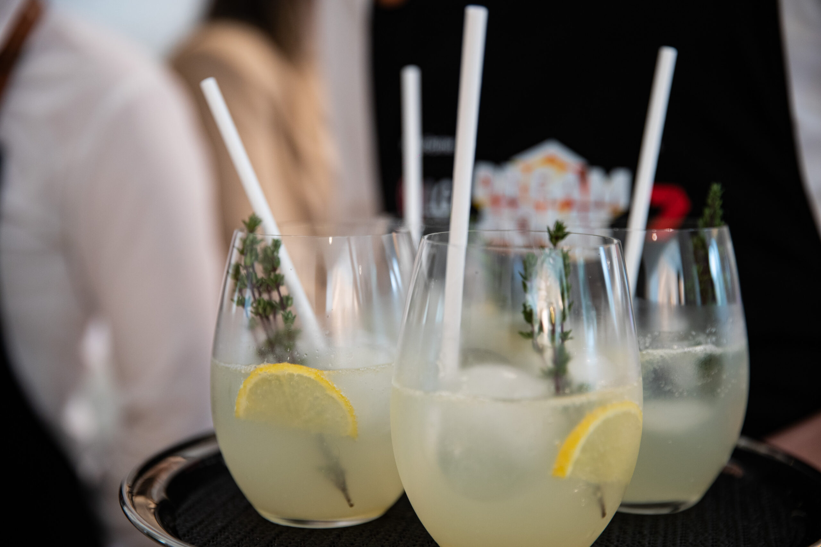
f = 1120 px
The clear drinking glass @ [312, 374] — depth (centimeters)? Approximately 44.6 centimeters.
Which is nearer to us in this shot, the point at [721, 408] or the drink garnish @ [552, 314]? The drink garnish @ [552, 314] is in front.
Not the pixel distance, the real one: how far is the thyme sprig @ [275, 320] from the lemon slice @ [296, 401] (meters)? Close to 0.034 meters.
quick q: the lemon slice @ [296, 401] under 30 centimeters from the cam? No.
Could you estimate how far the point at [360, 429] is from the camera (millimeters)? It's 453 millimeters away.
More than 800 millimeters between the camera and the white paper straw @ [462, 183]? No.
